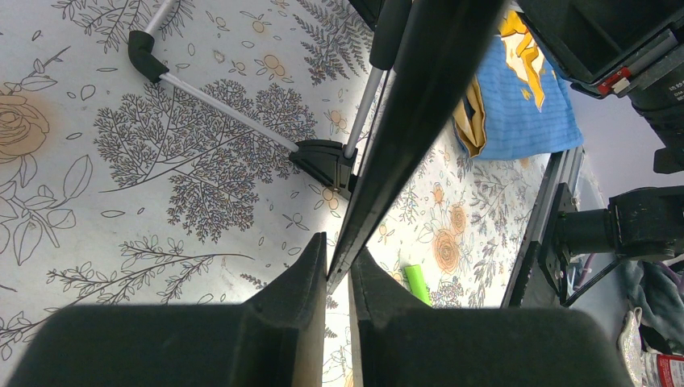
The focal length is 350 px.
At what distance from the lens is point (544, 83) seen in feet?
1.991

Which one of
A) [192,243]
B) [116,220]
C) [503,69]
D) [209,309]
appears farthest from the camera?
[503,69]

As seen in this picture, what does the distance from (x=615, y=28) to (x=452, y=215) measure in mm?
189

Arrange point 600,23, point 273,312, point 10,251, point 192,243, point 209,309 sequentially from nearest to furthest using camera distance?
point 209,309, point 273,312, point 10,251, point 192,243, point 600,23

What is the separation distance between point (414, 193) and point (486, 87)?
0.589ft

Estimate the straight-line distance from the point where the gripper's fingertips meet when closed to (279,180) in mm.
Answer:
84

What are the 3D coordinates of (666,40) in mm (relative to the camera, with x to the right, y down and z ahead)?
(207, -100, 221)

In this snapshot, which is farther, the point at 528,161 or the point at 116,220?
the point at 528,161

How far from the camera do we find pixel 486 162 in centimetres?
41.7

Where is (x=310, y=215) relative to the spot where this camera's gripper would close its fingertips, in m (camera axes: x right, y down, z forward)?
(-0.019, -0.007, 0.080)

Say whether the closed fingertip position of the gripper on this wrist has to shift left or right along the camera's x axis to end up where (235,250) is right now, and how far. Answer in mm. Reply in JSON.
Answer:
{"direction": "left", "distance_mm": 57}

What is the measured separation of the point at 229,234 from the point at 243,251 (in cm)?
1.3

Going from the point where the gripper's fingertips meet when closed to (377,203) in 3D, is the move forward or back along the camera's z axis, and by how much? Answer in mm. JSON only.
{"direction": "back", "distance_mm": 88}

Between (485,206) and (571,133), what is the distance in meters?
0.396

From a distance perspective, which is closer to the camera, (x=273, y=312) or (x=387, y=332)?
(x=387, y=332)

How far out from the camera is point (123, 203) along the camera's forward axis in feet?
0.521

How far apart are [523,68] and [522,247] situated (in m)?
0.295

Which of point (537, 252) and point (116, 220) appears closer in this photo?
point (116, 220)

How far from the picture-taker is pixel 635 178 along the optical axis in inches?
27.98

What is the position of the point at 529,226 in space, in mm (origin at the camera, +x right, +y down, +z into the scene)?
(256, 40, 476)

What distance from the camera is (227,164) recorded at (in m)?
0.196

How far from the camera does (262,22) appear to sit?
0.759ft

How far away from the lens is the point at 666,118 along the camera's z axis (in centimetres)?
25.5

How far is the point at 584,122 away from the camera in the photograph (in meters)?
0.707

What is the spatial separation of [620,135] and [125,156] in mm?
843

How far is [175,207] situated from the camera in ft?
0.569

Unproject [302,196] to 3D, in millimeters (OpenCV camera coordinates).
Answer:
(-27, -1, 227)
